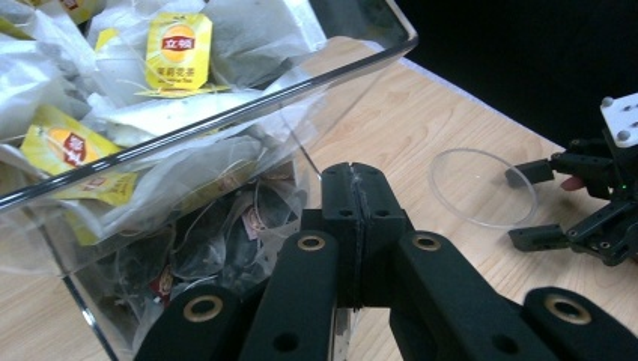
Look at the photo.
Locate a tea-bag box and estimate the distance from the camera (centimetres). [226, 113], 8.5 cm
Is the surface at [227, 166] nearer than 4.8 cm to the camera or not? no
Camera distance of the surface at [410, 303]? 7.1 cm from the camera.
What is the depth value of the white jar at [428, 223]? There isn't a white jar in this view.
